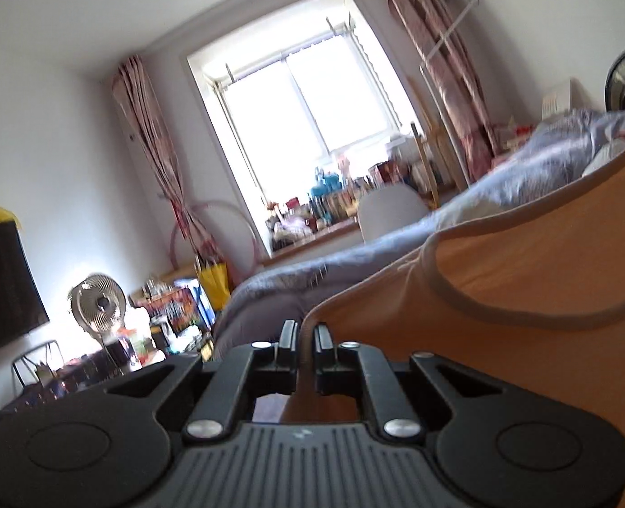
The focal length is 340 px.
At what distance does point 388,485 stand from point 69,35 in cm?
266.4

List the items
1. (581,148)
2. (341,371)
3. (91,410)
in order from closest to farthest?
(91,410)
(341,371)
(581,148)

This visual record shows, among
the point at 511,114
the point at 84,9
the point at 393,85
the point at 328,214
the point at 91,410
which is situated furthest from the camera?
the point at 328,214

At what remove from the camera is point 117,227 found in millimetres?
2044

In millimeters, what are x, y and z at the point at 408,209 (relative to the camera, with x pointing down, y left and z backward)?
(-228, -497, -1684)

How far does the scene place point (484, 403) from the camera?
0.214ft

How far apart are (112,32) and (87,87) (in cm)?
52.7

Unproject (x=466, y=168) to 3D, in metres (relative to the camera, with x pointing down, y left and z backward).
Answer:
(-0.582, -1.058, -2.094)

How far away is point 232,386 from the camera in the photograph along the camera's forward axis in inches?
2.93

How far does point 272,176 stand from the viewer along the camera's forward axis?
313.5 centimetres

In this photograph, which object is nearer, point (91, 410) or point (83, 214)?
point (91, 410)

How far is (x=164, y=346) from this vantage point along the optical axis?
1.626 metres

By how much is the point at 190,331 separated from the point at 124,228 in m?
0.937

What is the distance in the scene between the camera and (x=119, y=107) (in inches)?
92.69

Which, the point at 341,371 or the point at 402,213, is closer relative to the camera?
the point at 341,371

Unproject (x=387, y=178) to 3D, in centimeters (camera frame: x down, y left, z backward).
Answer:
(-56.9, -56.8, -245.2)

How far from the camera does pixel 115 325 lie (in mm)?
1213

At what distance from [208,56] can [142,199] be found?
52.63 inches

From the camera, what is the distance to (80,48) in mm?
1675

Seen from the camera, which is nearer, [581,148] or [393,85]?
[581,148]

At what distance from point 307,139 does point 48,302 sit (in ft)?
8.319

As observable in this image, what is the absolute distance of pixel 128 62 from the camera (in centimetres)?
213.1

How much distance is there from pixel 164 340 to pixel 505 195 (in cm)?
170.0
